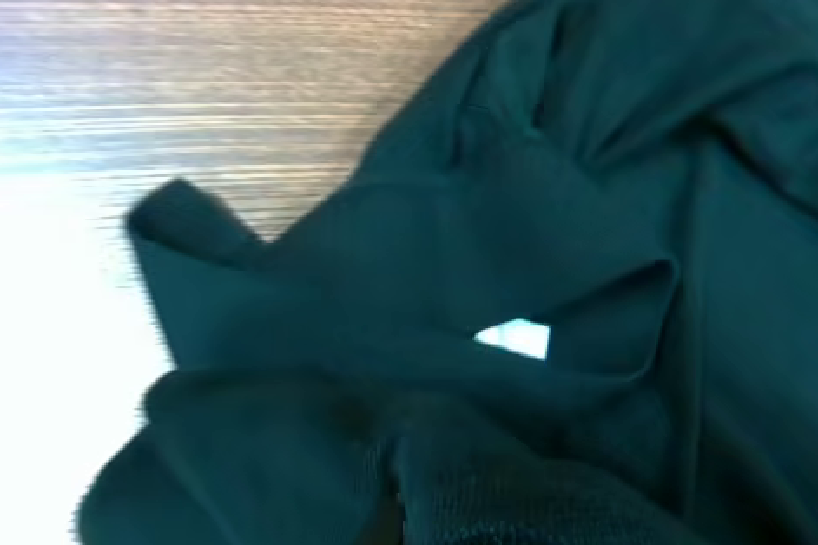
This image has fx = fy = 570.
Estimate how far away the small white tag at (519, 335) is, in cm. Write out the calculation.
Real span ≈ 2.3 cm
Endpoints: (491, 328), (546, 343)
Apparent span = √((546 - 491)² + (343 - 328)²) = 57 px
Depth = focal length · real span / apparent span = 570 · 2.3 / 57 = 23.0 cm
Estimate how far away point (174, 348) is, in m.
0.195
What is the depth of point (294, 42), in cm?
22.3
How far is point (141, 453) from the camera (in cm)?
18.9
